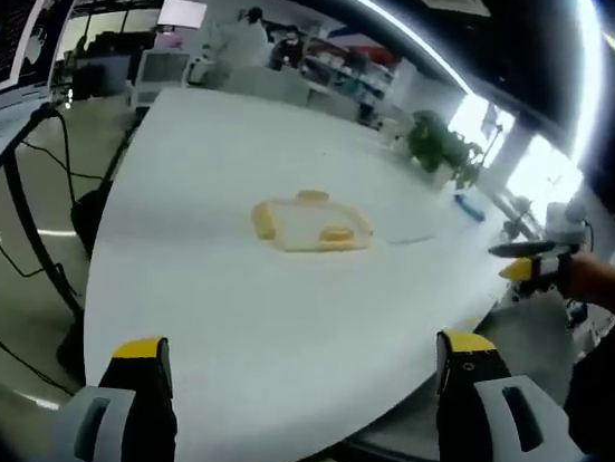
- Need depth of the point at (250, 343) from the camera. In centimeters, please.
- 20.8 cm.
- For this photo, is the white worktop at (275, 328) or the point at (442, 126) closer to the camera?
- The white worktop at (275, 328).
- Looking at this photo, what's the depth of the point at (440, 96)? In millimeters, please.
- 4693 mm.
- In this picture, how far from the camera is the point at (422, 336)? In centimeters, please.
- 28.5 cm.
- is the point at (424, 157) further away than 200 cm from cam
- No.
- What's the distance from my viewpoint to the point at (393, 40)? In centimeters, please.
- 388.0 cm.
